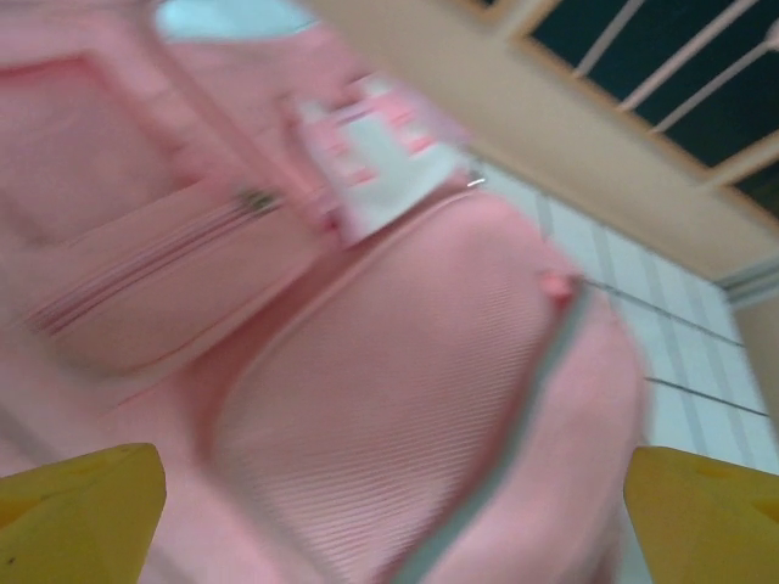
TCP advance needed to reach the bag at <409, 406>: 8.6 cm
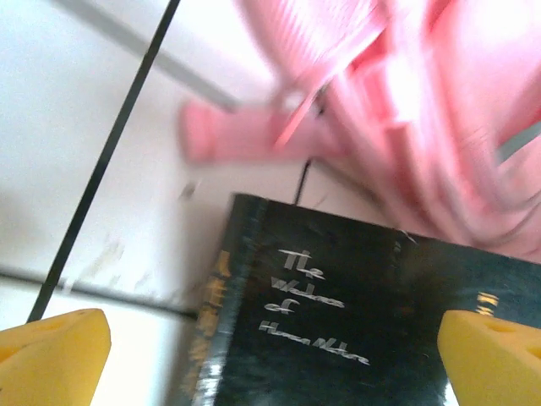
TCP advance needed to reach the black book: 1.9 cm
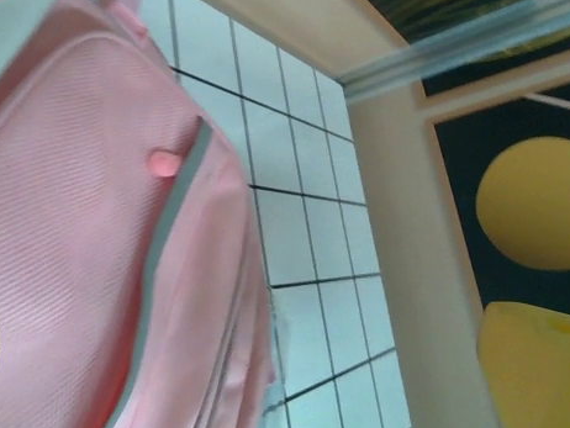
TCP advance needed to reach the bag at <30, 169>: 11.3 cm
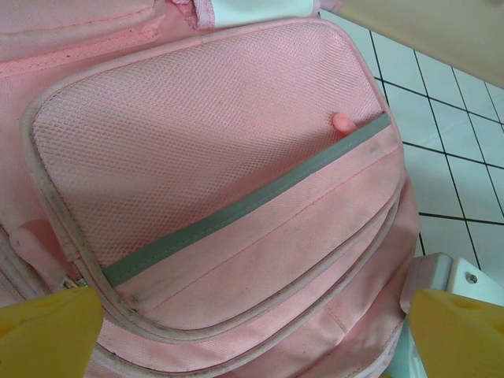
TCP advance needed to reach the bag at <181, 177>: 7.4 cm
